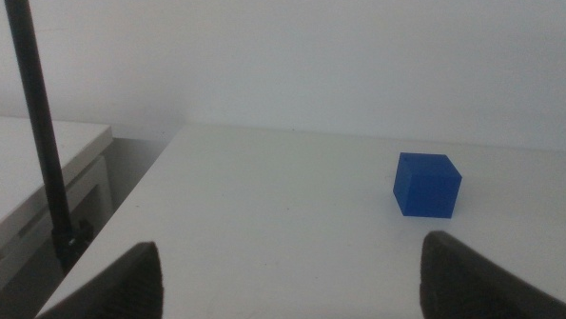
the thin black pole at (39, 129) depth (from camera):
17.3 in.
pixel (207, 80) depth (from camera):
25.0 in.
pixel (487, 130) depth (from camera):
24.9 in.
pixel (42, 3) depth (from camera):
23.5 in.
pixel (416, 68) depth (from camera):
23.6 in.
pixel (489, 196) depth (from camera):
20.2 in.
